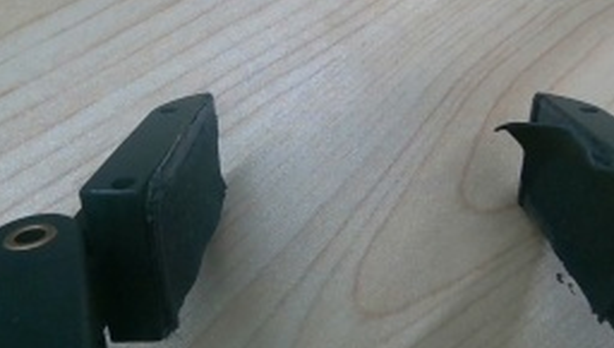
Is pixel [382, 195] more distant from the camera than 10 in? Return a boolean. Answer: false
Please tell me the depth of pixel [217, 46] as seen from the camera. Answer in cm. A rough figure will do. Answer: about 12 cm
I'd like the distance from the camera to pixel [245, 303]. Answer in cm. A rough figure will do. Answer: about 10 cm
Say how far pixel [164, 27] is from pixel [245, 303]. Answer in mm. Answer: about 70 mm
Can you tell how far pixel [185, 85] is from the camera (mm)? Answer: about 121 mm
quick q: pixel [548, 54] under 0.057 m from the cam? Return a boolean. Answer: false
